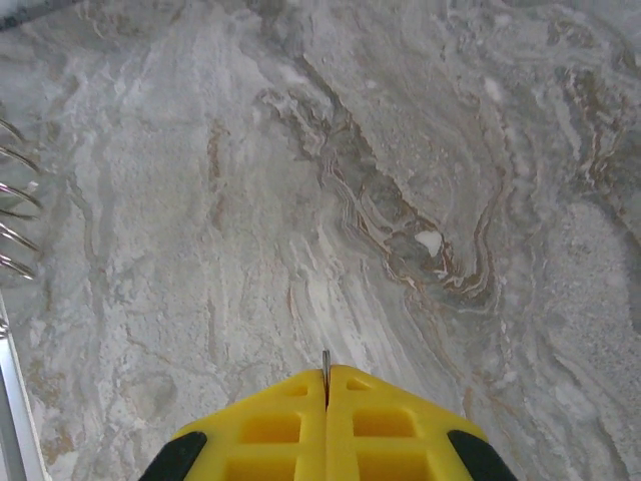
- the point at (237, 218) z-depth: 31 cm
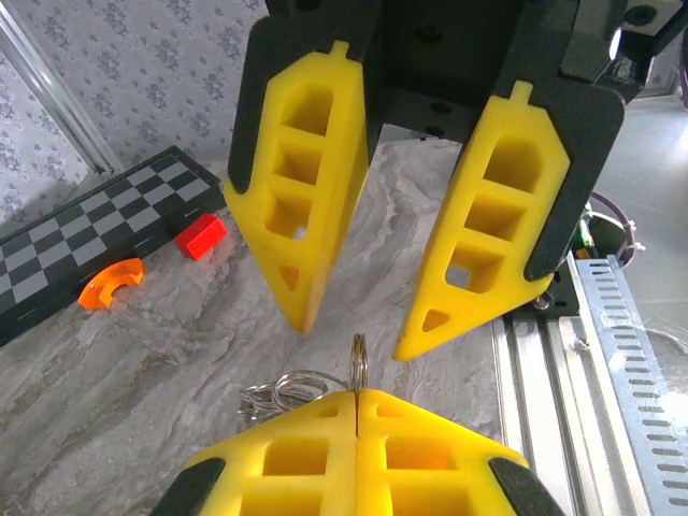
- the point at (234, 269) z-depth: 53 cm
